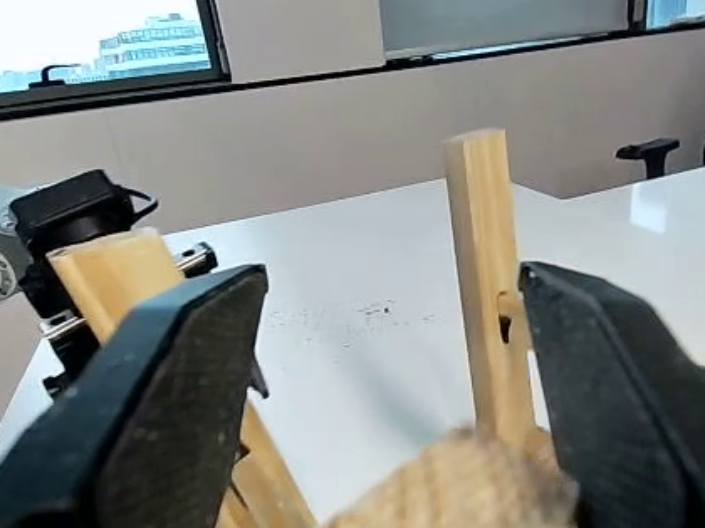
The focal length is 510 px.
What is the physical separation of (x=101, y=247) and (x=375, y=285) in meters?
0.458

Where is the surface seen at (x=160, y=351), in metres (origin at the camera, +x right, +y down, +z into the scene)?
(-0.025, 0.011, 0.070)

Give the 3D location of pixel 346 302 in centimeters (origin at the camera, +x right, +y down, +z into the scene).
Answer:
(-0.6, 4.5, 59.9)

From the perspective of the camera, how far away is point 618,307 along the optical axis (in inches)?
2.67

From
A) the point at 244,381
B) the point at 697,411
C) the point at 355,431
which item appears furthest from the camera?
the point at 355,431

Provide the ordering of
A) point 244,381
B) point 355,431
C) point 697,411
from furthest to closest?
point 355,431
point 244,381
point 697,411

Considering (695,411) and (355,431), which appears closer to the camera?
(695,411)

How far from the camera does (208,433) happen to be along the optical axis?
0.263 feet

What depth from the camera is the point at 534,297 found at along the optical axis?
0.284 ft

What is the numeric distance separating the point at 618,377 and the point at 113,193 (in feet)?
0.815

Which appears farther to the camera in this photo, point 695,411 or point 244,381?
point 244,381

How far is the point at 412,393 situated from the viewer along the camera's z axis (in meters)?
0.431

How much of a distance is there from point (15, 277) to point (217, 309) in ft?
0.934

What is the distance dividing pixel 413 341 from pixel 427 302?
0.076 m

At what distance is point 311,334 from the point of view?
1.795ft

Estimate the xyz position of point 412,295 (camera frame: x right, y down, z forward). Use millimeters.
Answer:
(69, 37, 584)

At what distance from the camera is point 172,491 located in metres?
0.071

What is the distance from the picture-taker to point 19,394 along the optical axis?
0.547 meters

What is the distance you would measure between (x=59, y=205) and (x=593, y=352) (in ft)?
0.827

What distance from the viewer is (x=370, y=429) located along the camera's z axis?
0.401 metres

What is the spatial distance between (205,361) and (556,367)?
0.054 meters

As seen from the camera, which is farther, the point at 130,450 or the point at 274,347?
the point at 274,347

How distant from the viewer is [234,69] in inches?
53.17
